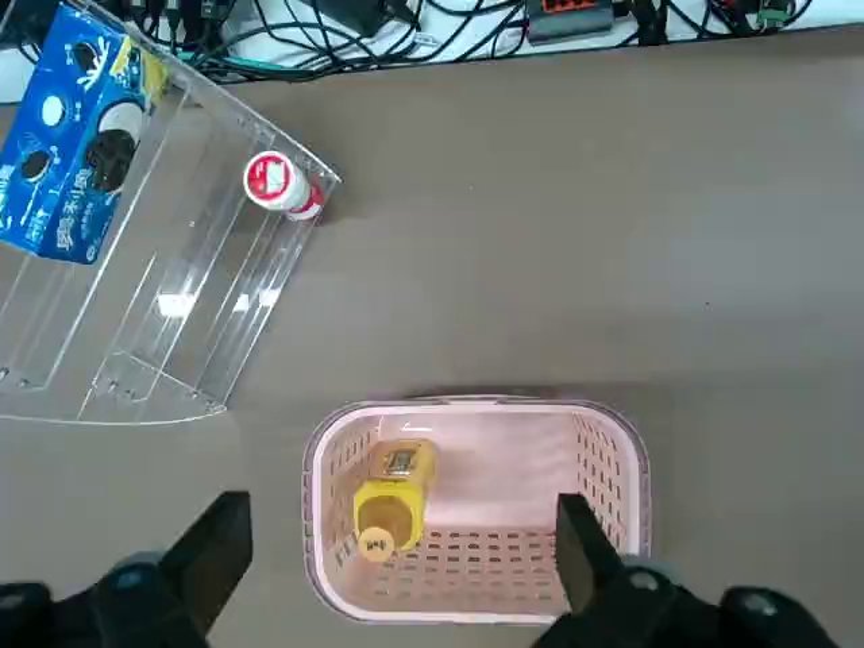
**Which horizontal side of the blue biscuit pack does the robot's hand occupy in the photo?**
right

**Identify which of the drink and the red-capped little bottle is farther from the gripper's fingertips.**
the red-capped little bottle

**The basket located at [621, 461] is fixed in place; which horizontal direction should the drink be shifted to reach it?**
right

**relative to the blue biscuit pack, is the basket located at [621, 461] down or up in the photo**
down

